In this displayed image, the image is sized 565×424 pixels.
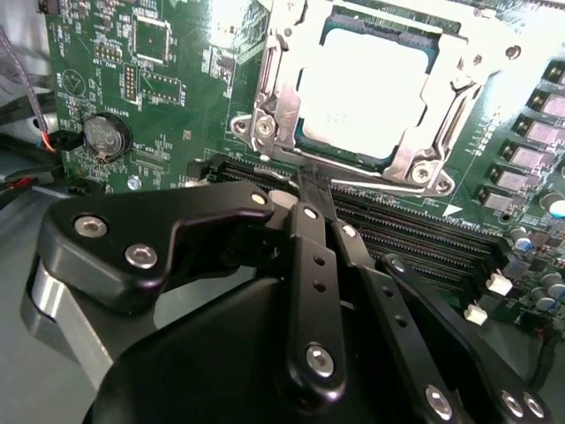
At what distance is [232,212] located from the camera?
0.10 meters

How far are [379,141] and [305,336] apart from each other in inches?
3.85

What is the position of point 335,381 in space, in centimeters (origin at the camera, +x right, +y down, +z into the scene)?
(1.0, 3.1, 6.2)

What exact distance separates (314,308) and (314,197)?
0.07 meters

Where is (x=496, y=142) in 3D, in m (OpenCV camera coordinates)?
(0.087, -0.027, 0.140)

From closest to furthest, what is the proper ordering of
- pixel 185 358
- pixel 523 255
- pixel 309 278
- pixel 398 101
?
pixel 185 358 < pixel 309 278 < pixel 398 101 < pixel 523 255

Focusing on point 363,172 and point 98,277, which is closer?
point 98,277

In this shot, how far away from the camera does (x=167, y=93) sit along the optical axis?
15.9 centimetres

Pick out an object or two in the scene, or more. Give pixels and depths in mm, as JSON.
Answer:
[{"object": "thin metal rod", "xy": [378, 185], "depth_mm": 157}, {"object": "coin battery", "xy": [105, 138], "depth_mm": 171}, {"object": "cpu cover", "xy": [274, 98], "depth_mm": 145}]

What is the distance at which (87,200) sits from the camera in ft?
0.26

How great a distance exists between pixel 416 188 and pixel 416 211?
0.01 meters

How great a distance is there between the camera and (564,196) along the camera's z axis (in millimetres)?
143

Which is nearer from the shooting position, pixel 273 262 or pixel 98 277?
pixel 98 277

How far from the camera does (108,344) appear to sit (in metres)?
0.06

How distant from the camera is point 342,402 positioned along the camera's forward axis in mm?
65

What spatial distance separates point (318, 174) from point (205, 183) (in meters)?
0.05

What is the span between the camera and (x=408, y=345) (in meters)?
0.08

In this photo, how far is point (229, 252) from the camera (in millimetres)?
111
